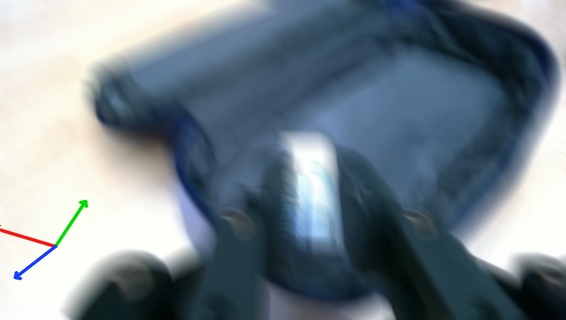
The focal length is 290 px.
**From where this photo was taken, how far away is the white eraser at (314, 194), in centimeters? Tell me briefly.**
It's 10.9 centimeters away.

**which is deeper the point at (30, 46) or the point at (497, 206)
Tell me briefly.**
The point at (30, 46).

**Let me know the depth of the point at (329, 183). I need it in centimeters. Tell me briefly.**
I'd estimate 11.4 centimeters.

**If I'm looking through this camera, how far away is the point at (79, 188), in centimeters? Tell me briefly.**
Looks like 15.9 centimeters.

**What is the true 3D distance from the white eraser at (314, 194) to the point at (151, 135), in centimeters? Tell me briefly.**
Looks like 12.2 centimeters.

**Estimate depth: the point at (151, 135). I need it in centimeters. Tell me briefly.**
Roughly 18.1 centimeters from the viewpoint.

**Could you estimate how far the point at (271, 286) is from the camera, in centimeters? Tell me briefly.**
7.6 centimeters, roughly.

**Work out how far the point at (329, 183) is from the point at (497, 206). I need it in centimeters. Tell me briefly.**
Straight line: 11.2 centimeters.

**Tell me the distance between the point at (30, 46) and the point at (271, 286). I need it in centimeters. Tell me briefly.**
~27.9 centimeters

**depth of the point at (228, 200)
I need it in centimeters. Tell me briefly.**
Maybe 15.1 centimeters.

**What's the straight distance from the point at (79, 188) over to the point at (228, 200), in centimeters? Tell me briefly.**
Close to 8.5 centimeters.

